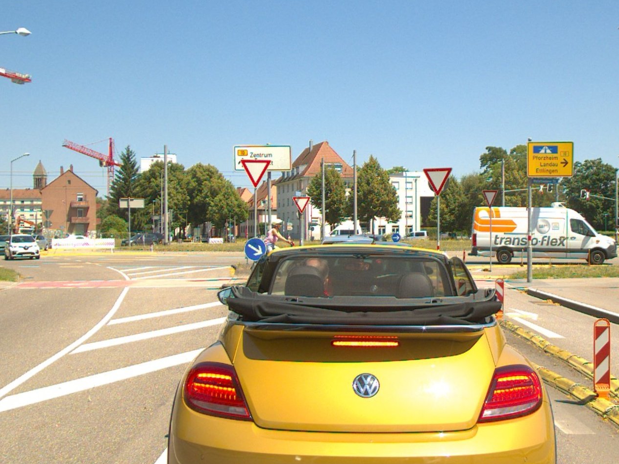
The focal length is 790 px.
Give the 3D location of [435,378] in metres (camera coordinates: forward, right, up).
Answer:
(3.32, 0.53, -0.59)

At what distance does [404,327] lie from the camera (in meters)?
3.57

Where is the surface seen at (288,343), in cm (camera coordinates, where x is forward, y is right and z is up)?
(351, -9, -47)

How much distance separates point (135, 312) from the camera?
1643 centimetres

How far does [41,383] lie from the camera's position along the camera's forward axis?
8.80 metres

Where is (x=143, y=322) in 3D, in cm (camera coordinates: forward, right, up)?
(1452, -298, -156)

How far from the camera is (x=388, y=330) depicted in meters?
3.40

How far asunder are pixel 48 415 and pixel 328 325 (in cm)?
426

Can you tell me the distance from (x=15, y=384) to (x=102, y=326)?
5.45 meters

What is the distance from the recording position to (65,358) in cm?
1021

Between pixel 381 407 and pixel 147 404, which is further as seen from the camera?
pixel 147 404

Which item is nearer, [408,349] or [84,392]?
[408,349]

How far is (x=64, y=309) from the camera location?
58.9 feet

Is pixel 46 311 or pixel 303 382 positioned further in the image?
pixel 46 311

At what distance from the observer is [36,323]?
49.2 feet

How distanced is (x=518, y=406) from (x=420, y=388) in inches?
21.5

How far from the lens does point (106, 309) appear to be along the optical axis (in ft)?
56.3

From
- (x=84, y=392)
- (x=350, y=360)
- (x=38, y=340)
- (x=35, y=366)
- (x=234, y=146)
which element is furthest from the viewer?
(x=234, y=146)

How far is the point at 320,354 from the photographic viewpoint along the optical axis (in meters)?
3.44

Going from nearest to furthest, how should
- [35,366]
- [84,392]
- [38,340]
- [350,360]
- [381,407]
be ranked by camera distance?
[381,407] < [350,360] < [84,392] < [35,366] < [38,340]

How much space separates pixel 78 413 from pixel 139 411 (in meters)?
0.50

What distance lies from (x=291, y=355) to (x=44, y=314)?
14.7 meters

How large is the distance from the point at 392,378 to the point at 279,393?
47 cm
